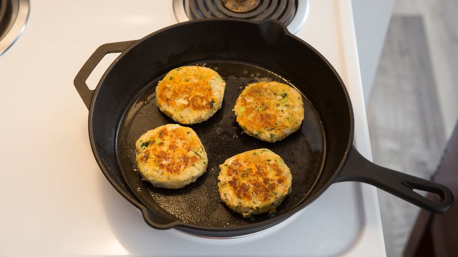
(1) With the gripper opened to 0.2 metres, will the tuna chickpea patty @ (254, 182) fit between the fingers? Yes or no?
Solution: yes
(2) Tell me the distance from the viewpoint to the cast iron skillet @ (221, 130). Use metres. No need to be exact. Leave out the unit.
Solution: 0.72
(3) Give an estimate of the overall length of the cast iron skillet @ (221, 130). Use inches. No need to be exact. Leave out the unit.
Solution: 19
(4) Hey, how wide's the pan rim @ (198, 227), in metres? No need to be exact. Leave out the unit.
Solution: 0.26
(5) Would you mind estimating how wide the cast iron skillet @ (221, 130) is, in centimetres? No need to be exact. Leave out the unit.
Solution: 28
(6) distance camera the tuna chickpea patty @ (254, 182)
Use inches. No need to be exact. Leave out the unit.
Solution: 26
